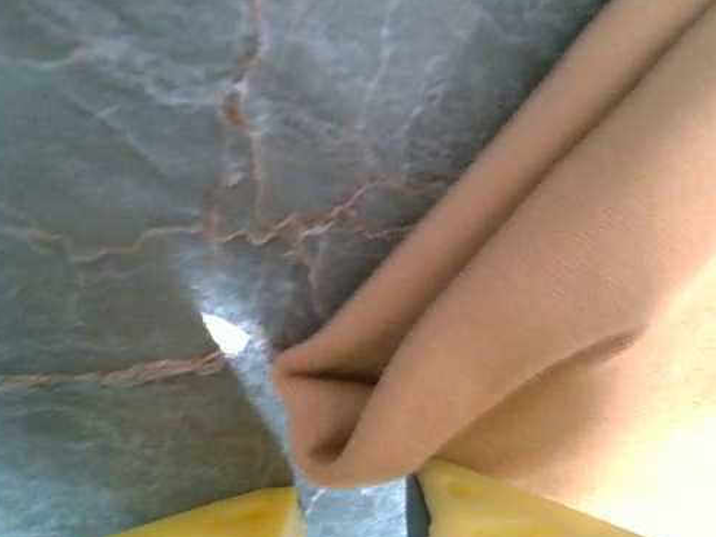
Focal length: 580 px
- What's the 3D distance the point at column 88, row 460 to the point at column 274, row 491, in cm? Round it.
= 3
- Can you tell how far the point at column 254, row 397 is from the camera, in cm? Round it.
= 8
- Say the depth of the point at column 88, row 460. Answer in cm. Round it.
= 7
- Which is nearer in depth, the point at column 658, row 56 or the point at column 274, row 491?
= point at column 658, row 56
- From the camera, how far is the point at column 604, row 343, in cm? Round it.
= 8
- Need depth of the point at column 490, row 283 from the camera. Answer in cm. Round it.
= 7
